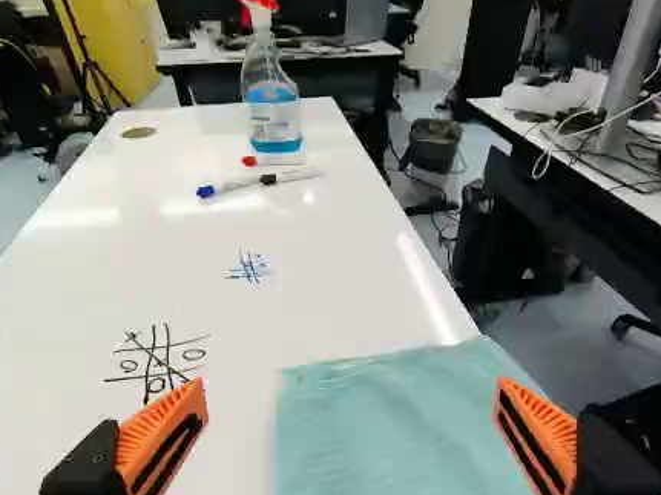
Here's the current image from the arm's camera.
<question>Depth ordering question: the point at 235,138 in front of the green towel at 408,483 relative to the camera?</question>
<answer>Nope</answer>
<question>Depth ordering question: the point at 362,203 in front of the spray bottle at 273,115 relative to the camera?</question>
<answer>Yep</answer>
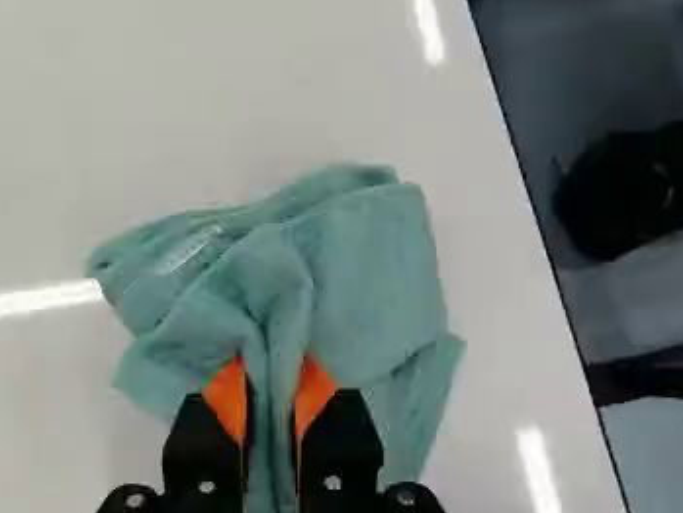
<question>Depth ordering question: the point at 69,310 in front of the green towel at 357,269 relative to the camera?</question>
<answer>Nope</answer>
<question>Depth ordering question: the point at 411,365 in front of the point at 61,151 relative to the camera?</question>
<answer>Yep</answer>
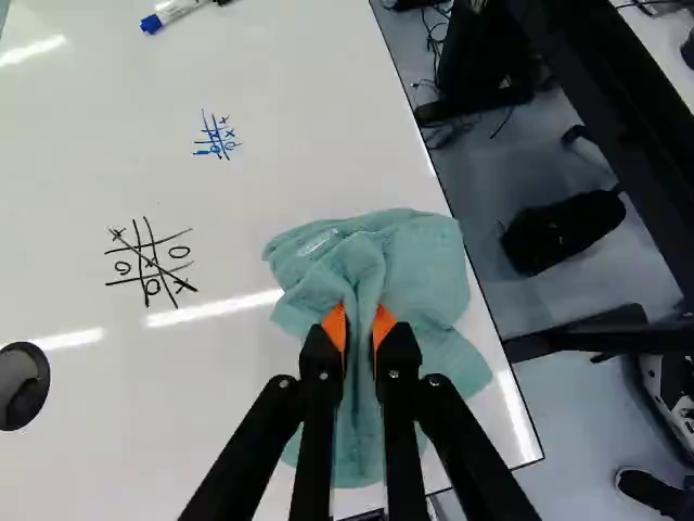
<question>Depth ordering question: the point at 523,297 in front of the point at 418,102 relative to the camera?</question>
<answer>Yep</answer>
<question>Depth ordering question: the point at 471,147 in front of the point at 136,205 relative to the camera?</question>
<answer>Nope</answer>
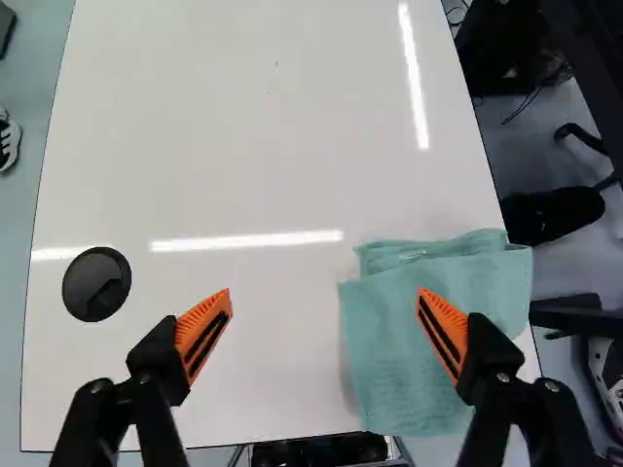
<question>Depth ordering question: the table at 243,156 in front of the green towel at 389,350 relative to the camera?</question>
<answer>Nope</answer>
<question>Depth ordering question: the point at 344,258 in front of the point at 121,386 relative to the camera?</question>
<answer>Nope</answer>
